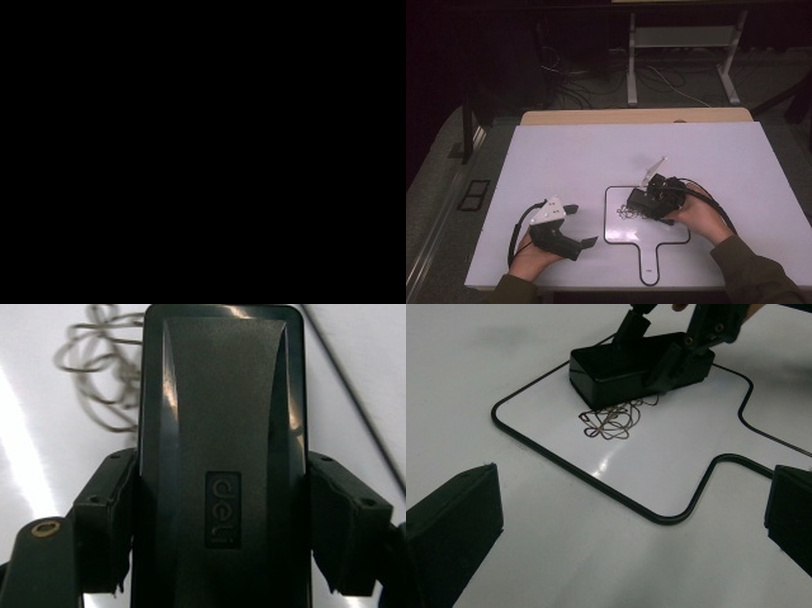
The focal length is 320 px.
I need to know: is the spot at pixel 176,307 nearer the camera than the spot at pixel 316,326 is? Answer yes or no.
Yes.
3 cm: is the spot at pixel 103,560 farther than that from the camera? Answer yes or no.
Yes.
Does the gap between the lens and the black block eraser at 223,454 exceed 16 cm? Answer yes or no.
No.
